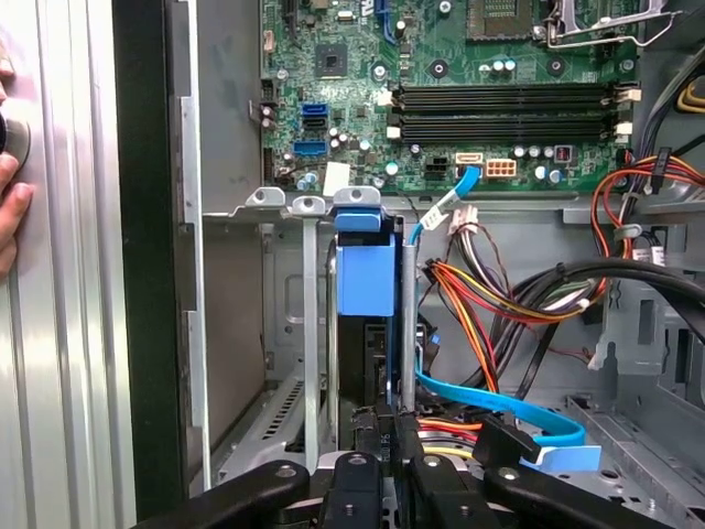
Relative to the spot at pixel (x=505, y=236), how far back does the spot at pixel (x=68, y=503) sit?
5.6 cm

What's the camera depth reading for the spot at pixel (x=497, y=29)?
27.8 cm

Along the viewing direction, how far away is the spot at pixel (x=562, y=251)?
29.9 cm

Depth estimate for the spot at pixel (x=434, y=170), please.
28.3 cm

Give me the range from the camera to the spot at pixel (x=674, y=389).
29.4 cm

